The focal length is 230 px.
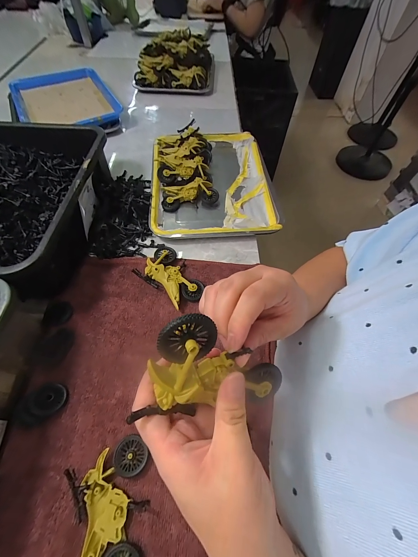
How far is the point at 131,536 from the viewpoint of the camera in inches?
9.07

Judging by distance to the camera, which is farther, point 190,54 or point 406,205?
point 406,205

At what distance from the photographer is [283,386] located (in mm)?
240

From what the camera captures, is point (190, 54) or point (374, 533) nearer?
point (374, 533)

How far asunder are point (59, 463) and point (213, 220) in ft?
1.400

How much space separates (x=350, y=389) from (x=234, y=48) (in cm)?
198.8

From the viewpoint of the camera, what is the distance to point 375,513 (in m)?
0.143

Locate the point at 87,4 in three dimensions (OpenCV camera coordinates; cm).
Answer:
(-51.7, -116.8, 98.4)

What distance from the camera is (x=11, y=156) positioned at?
1.515ft

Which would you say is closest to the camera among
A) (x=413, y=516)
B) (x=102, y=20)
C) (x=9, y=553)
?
(x=413, y=516)

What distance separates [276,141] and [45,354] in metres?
1.436

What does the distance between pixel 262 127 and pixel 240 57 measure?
0.580 meters

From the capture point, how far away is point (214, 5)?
137.1cm

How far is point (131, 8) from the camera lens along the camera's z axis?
1181 mm

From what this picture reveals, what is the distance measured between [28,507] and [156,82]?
1.030 m

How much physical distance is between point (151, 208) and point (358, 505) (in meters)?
0.469

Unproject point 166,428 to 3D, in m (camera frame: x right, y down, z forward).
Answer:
(-0.028, 0.100, 0.154)

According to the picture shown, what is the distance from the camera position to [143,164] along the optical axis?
1.880ft

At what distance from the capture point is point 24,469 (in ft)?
0.841

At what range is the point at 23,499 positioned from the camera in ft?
0.800

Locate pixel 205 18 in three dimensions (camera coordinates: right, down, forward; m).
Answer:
(-0.020, -1.366, 1.214)

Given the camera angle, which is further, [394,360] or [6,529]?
[6,529]

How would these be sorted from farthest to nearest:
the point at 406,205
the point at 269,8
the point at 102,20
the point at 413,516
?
the point at 406,205 → the point at 269,8 → the point at 102,20 → the point at 413,516
